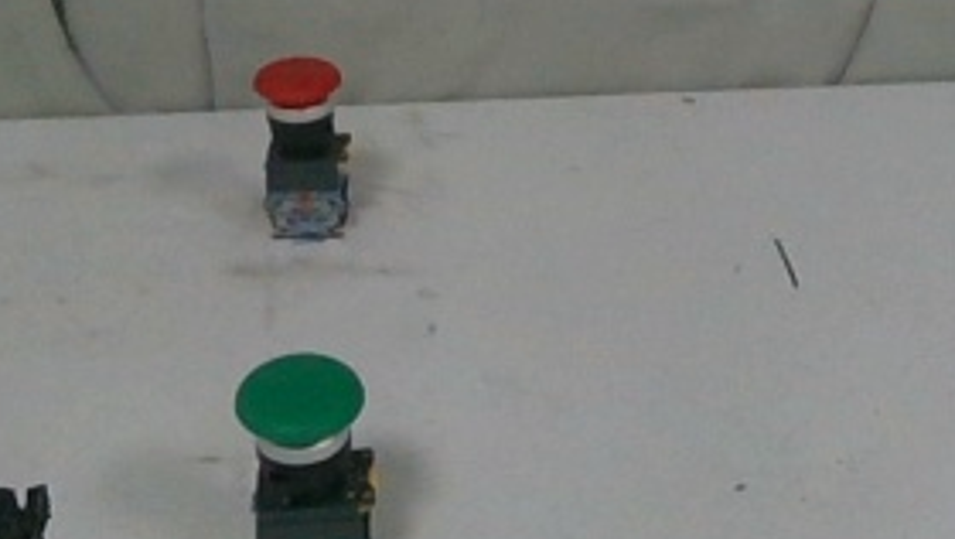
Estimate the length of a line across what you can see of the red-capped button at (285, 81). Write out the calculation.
Actual span: about 3.6 cm
Edges: (254, 81), (339, 81)
Span in pixels = 339 - 254 = 85 px
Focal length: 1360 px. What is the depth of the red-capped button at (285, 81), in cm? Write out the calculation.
Depth = focal length * actual span / span in pixels = 1360 * 3.6 / 85 = 57.6 cm
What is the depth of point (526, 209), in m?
0.625
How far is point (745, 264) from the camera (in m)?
0.584
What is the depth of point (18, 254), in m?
0.604
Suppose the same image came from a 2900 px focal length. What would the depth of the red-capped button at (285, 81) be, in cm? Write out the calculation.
Depth = focal length * actual span / span in pixels = 2900 * 3.6 / 85 = 122.8 cm
